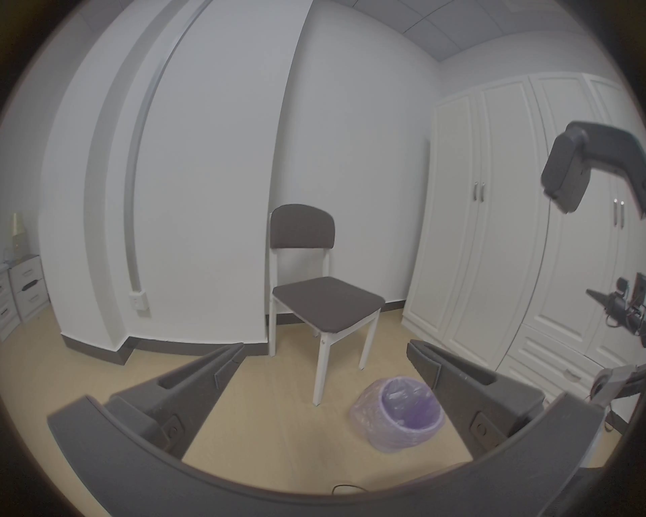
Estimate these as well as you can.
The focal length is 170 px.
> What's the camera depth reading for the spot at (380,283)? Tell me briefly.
Estimated at 1405 millimeters.
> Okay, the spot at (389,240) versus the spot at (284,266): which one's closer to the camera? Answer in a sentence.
That's the spot at (284,266).
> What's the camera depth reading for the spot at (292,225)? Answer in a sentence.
The camera is 759 millimeters from the spot at (292,225).
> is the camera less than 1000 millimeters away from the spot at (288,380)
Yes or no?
Yes
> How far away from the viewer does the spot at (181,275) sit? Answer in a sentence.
It's about 641 millimeters away.
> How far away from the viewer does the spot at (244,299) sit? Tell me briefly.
Close to 762 millimeters.
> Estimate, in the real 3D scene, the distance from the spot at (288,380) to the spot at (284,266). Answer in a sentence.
I'd say 652 millimeters.
